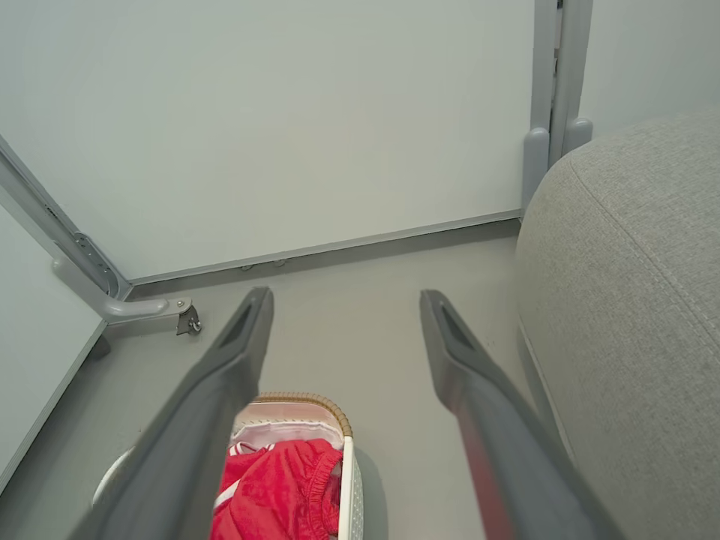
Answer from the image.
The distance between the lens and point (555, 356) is 37.4 centimeters.
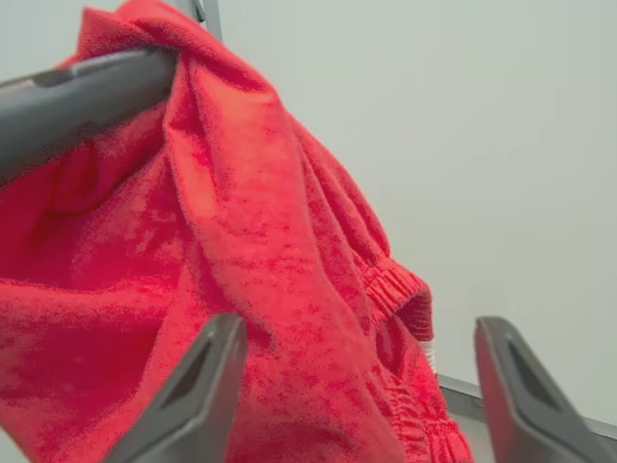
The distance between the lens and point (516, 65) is 61.0 centimeters.
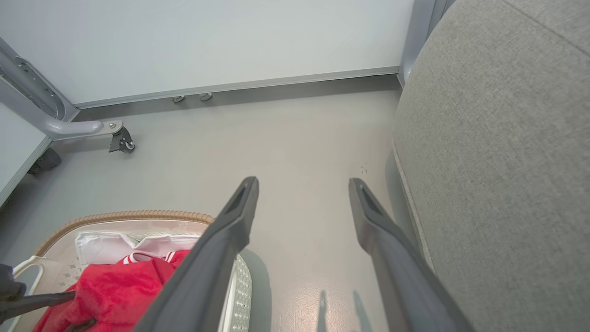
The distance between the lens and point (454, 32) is 21.1 centimeters.
